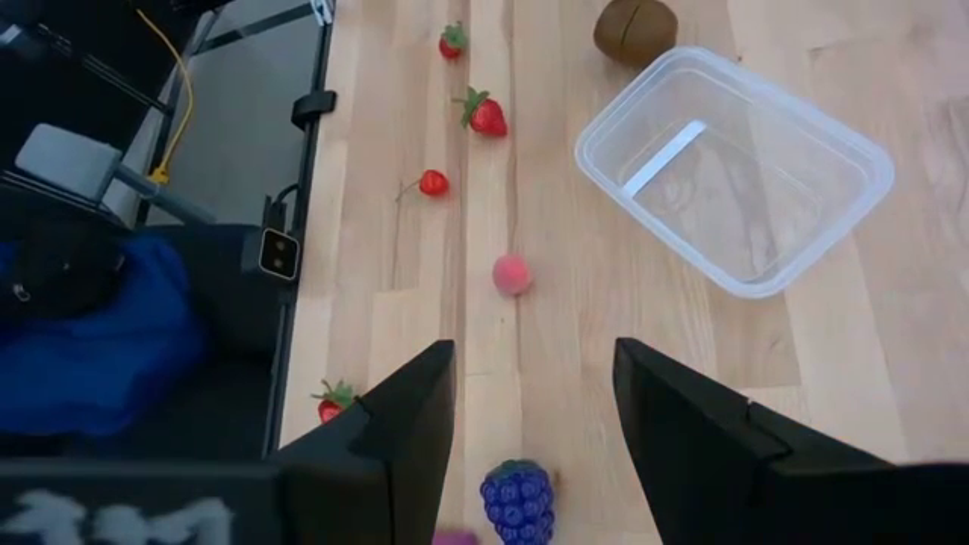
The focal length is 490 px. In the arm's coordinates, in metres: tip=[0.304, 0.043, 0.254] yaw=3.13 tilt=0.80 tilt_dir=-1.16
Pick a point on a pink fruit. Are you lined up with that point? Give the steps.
Pink fruit: pixel (509, 273)
Where the gripper would land if it went straight down: (652, 425)
Offset right in the picture: about -0.092 m
Offset up in the picture: about 0.115 m
Picture right, in the arm's axes = (cos(yaw), sin(yaw)) = (cos(3.13), sin(3.13)) = (-1.000, 0.012)
Picture up, in the arm's axes = (-sin(yaw), cos(yaw)) = (-0.012, -1.000)
Move = offset right * picture right + offset up * picture up = -0.092 * (-1.000, 0.012) + 0.115 * (-0.012, -1.000) = (0.091, -0.116) m
Target = tip + move = (0.304, 0.043) + (0.091, -0.116) = (0.395, -0.073) m
Distance to move = sqrt(0.091^2 + (-0.116)^2) = 0.147 m
Lined up (within 0.02 m)? 0.147 >= 0.02, so no
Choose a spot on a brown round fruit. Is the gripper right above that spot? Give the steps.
Brown round fruit: pixel (638, 23)
Where the gripper would land if it went straight down: (652, 425)
Offset right in the picture: about 0.029 m (measured parallel to the ground, though from here the point appears left of the landing spot)
Offset up in the picture: about 0.298 m
Picture right, in the arm's axes = (cos(yaw), sin(yaw)) = (cos(3.13), sin(3.13)) = (-1.000, 0.012)
Picture up, in the arm's axes = (-sin(yaw), cos(yaw)) = (-0.012, -1.000)
Move = offset right * picture right + offset up * picture up = 0.029 * (-1.000, 0.012) + 0.298 * (-0.012, -1.000) = (-0.033, -0.298) m
Target = tip + move = (0.304, 0.043) + (-0.033, -0.298) = (0.271, -0.255) m
Distance to move = sqrt((-0.033)^2 + (-0.298)^2) = 0.300 m
Lined up (within 0.02 m)? 0.300 >= 0.02, so no
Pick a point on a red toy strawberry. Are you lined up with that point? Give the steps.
Red toy strawberry: pixel (482, 111)
Where the gripper would land if it went straight down: (652, 425)
Offset right in the picture: about -0.110 m
Offset up in the picture: about 0.267 m
Picture right, in the arm's axes = (cos(yaw), sin(yaw)) = (cos(3.13), sin(3.13)) = (-1.000, 0.012)
Picture up, in the arm's axes = (-sin(yaw), cos(yaw)) = (-0.012, -1.000)
Move = offset right * picture right + offset up * picture up = -0.110 * (-1.000, 0.012) + 0.267 * (-0.012, -1.000) = (0.107, -0.268) m
Target = tip + move = (0.304, 0.043) + (0.107, -0.268) = (0.411, -0.225) m
Distance to move = sqrt(0.107^2 + (-0.268)^2) = 0.289 m
Lined up (within 0.02 m)? 0.289 >= 0.02, so no
